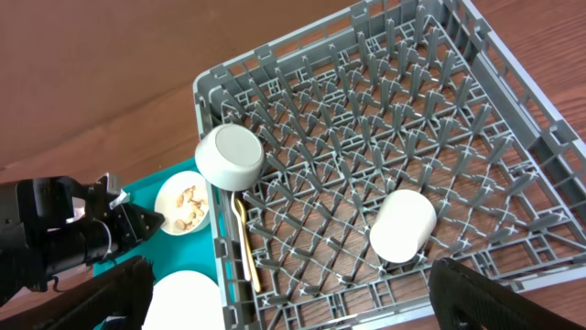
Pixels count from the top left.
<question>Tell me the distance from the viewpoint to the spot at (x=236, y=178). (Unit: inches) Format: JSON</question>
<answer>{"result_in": 18.7}</answer>
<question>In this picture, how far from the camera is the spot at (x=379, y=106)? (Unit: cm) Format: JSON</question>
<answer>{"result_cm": 53.8}</answer>
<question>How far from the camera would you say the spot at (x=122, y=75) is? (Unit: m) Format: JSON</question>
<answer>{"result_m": 0.671}</answer>
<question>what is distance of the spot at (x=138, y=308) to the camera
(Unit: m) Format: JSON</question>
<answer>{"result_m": 0.088}</answer>
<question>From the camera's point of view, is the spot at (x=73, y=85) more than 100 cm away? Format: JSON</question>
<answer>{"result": false}</answer>
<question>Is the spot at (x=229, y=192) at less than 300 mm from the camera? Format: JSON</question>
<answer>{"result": false}</answer>
